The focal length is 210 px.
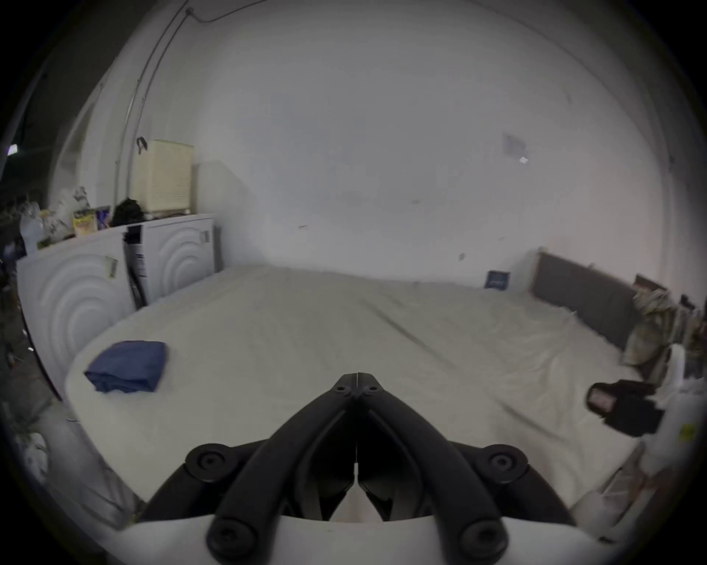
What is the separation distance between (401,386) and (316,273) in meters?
0.870

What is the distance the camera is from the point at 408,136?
3.265 ft

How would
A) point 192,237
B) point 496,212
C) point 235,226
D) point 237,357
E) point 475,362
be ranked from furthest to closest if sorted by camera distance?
point 235,226 → point 496,212 → point 192,237 → point 475,362 → point 237,357

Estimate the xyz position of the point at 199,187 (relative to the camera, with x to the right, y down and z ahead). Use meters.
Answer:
(-1.158, -0.717, 1.182)

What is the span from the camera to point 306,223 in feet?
3.964

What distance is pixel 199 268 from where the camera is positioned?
1.040m

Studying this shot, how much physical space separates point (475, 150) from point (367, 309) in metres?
1.149

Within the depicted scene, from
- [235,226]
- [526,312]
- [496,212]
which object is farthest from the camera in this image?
[235,226]

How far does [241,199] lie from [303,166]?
0.479m

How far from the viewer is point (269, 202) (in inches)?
46.81

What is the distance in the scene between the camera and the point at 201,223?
3.304 feet

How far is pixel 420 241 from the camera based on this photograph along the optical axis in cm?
117.6

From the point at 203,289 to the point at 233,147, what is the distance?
1.011m

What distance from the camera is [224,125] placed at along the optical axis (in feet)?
3.385

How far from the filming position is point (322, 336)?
579 mm

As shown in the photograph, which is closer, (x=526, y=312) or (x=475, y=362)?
(x=475, y=362)

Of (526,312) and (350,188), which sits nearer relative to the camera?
(526,312)

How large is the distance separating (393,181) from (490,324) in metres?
0.891

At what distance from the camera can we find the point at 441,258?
3.906 feet

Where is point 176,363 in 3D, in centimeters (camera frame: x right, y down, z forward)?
(-43.7, 19.8, 37.0)

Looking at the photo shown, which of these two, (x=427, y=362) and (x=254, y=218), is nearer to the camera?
(x=427, y=362)

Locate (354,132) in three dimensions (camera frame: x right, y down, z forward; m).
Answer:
(0.004, -0.877, 1.019)

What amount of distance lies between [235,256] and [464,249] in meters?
1.506
